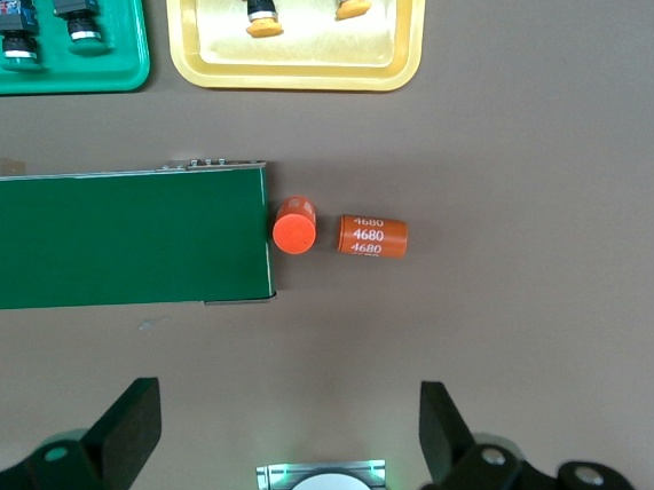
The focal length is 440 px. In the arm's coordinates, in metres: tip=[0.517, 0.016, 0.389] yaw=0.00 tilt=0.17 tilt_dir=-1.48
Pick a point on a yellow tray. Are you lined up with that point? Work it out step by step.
Yellow tray: at (368, 52)
Where the gripper would land: (306, 190)
Offset right in the image ≈ 0.073 m
Offset up in the image ≈ 0.157 m
Image right, in the arm's axes = (cos(yaw), sin(yaw)) = (cos(0.00), sin(0.00)) = (1.000, 0.000)
Image up, in the arm's axes = (-sin(yaw), cos(yaw)) = (0.000, 1.000)
Move = offset right × image right + offset up × image up = 0.073 × (1.000, 0.000) + 0.157 × (0.000, 1.000) = (0.073, 0.157) m
Goal = tip + move = (0.517, 0.016) + (0.073, 0.157) = (0.590, 0.173) m
Distance to move = √(0.073² + 0.157²) = 0.173 m
Lined up (within 0.02 m)? 0.173 ≥ 0.02, so no
